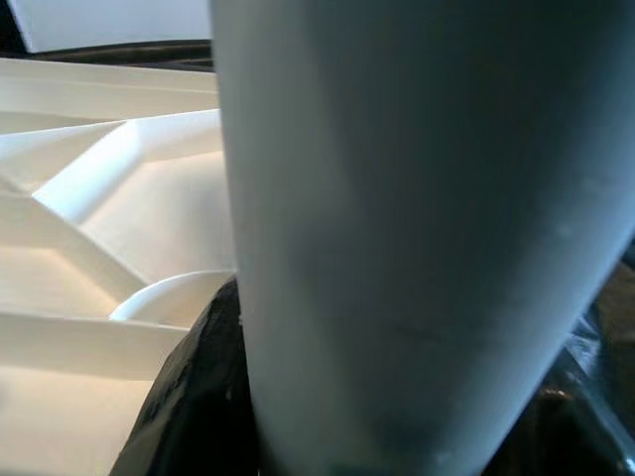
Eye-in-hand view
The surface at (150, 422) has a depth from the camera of 5.7 centimetres.
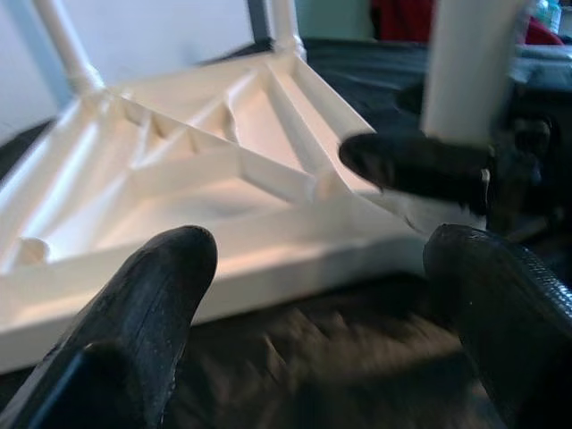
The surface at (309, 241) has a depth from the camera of 20.8 centimetres.
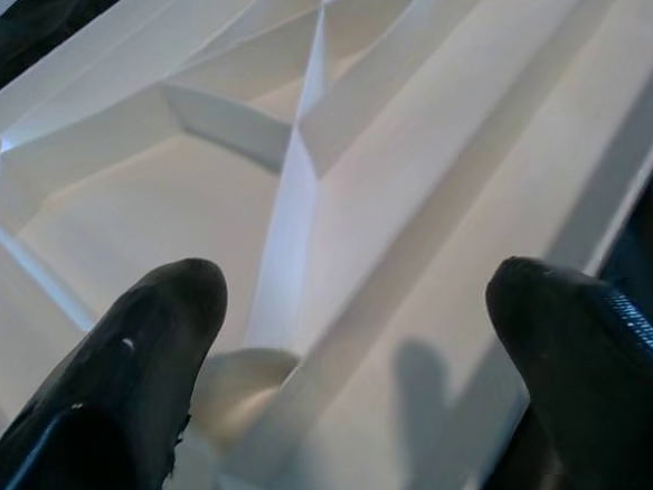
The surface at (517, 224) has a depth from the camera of 15.0 centimetres.
